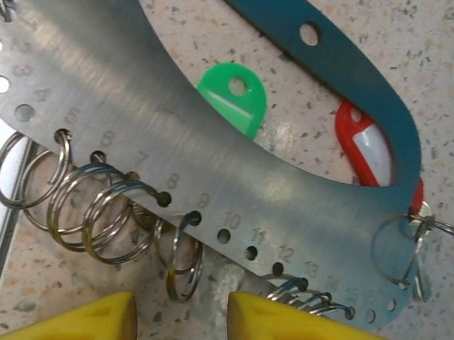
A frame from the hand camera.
Q1. A crop window starts centred on the image; to move it farther from the red-tagged key located at x=362, y=141, should it slide left or right?
A1. Left

Q2. From the camera's angle, does the red-tagged key located at x=362, y=141 head right if it's pushed away from the green-tagged key located at x=229, y=85?
A2. Yes

Q3. Sorting the green-tagged key located at x=229, y=85 and the red-tagged key located at x=362, y=141 by pixel row counted from the top, largest first, which ends up first in the list: the green-tagged key located at x=229, y=85 or the red-tagged key located at x=362, y=141?
A3. The red-tagged key

